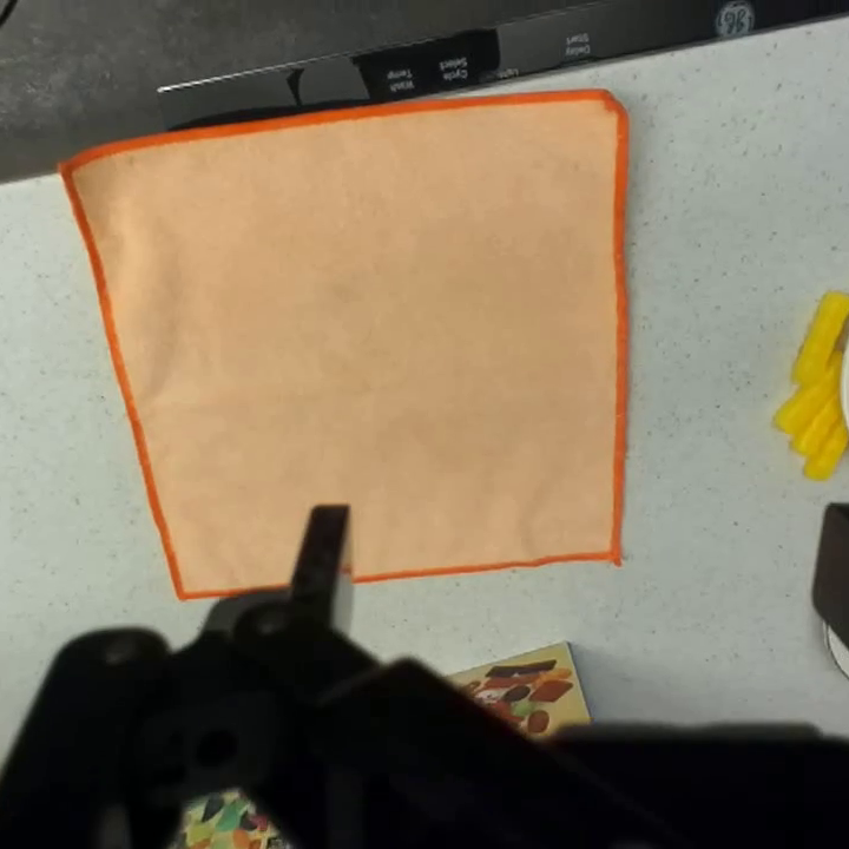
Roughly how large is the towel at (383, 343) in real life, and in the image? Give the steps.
Real size ≈ 28.2 cm
Endpoints: (113, 366), (627, 323)
Apparent size = sqrt((627 - 113)^2 + (366 - 323)^2) = 516 px
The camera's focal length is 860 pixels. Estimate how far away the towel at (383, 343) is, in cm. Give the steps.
Depth = focal length * real size / apparent size = 860 * 28.2 / 516 = 47.0 cm
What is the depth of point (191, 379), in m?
0.481
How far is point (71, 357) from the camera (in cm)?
47.4
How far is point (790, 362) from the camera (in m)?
0.484
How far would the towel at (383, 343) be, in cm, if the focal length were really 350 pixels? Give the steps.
Depth = focal length * real size / apparent size = 350 * 28.2 / 516 = 19.1 cm
